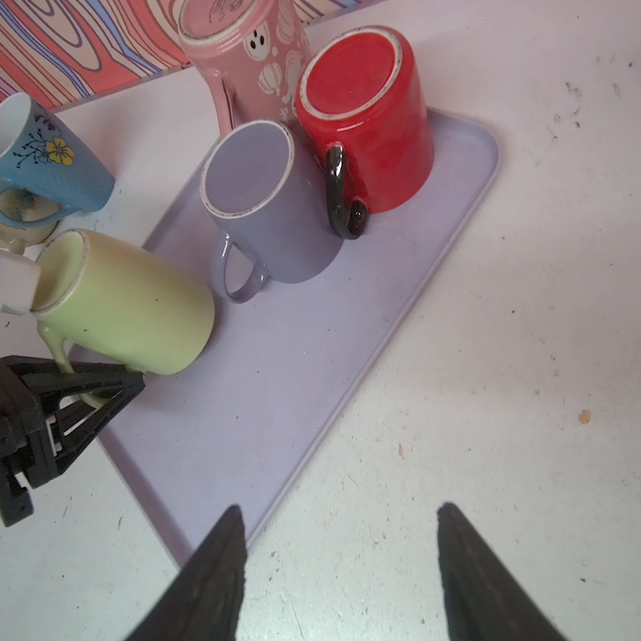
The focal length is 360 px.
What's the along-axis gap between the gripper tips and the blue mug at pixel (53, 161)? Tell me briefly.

Something like 13.4 in.

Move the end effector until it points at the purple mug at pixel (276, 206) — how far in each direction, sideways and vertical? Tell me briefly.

Roughly 1.3 in to the left and 1.8 in up.

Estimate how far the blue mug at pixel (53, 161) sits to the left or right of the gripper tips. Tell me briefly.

Maybe 11.2 in to the left.

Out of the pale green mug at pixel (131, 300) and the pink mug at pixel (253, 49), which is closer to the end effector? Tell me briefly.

Closest is the pale green mug.

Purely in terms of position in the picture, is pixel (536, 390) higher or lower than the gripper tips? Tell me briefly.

Pixel (536, 390) is higher in the picture.

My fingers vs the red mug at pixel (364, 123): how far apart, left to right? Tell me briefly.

Best guess: 0.9 in to the right.

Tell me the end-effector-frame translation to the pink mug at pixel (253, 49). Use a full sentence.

Move the gripper 2.0 in to the left, 5.2 in up and 9.3 in forward.

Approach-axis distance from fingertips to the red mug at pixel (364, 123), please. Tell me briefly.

The red mug at pixel (364, 123) is 7.3 in ahead.

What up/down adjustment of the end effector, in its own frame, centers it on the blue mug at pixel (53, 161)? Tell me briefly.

Move 2.3 in up.

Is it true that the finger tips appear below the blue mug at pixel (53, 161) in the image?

Yes.

